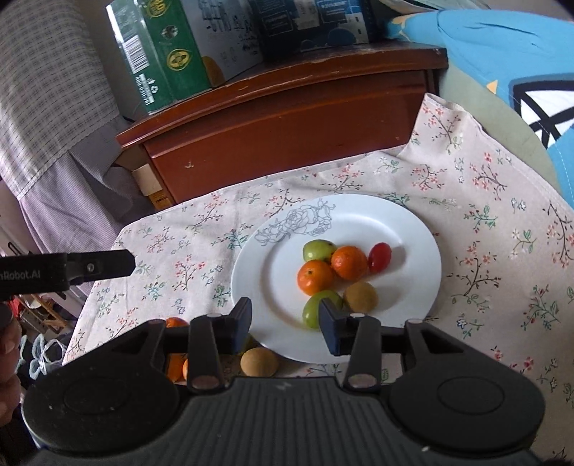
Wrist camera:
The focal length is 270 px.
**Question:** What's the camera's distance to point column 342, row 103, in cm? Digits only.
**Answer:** 31.7

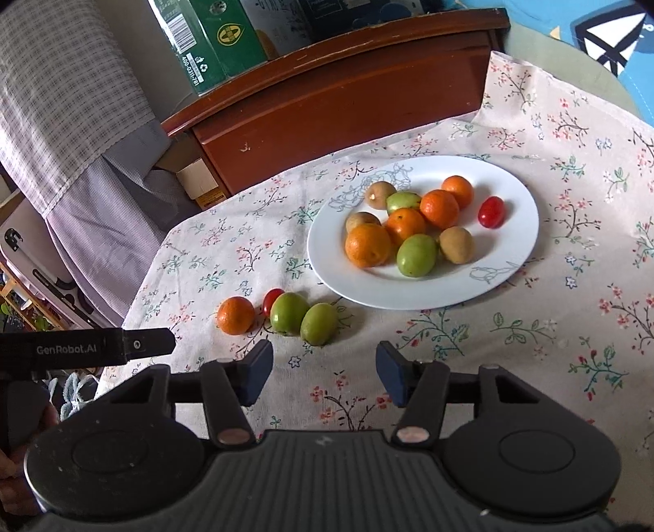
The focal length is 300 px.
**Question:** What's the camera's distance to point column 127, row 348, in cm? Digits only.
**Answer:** 15.5

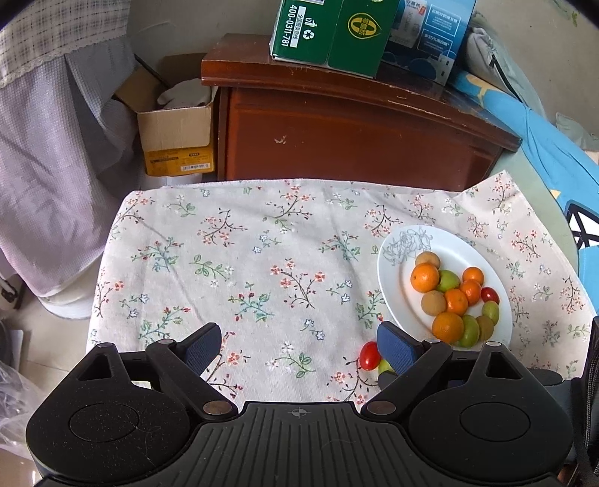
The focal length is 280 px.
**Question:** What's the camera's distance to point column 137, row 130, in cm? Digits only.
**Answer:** 37.4

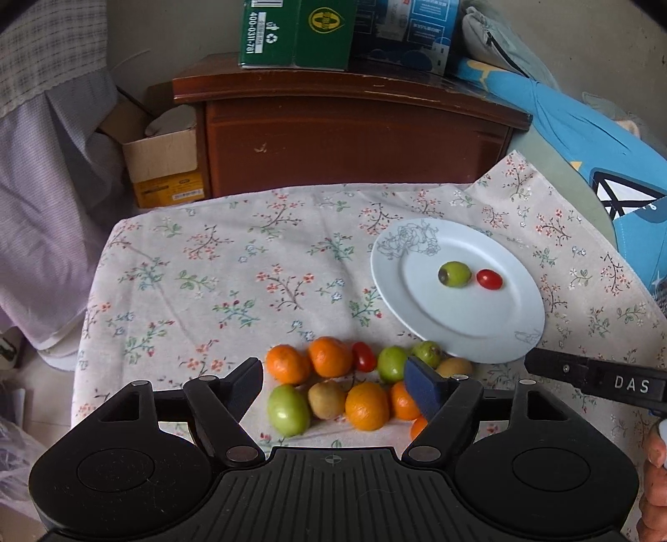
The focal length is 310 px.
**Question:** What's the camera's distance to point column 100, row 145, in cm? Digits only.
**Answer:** 33.6

